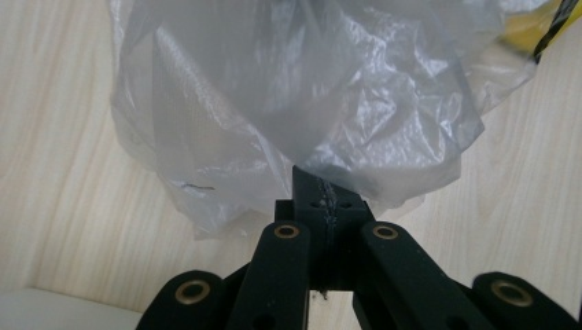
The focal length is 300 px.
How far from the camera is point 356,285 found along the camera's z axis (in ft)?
0.271

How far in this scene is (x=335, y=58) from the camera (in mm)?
107

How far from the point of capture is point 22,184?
8.85 inches

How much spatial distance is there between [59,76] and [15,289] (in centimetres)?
16.3

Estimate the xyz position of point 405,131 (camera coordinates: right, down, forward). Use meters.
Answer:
(0.042, -0.013, 0.110)

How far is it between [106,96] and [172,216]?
4.14 inches

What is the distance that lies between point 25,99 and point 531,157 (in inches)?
14.80

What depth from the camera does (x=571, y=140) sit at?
0.203 m

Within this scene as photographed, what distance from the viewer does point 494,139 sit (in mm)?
206

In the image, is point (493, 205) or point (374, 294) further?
point (493, 205)

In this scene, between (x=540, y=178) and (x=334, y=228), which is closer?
(x=334, y=228)

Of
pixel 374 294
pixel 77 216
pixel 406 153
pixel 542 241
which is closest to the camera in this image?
pixel 374 294

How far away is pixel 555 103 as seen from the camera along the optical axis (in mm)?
205

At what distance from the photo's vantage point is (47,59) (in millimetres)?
231

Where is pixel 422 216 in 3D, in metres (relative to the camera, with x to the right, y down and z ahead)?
(0.090, 0.035, 0.205)

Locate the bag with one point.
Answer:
(295,103)

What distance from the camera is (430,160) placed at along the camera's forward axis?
0.110 meters

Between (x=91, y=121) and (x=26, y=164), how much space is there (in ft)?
0.195
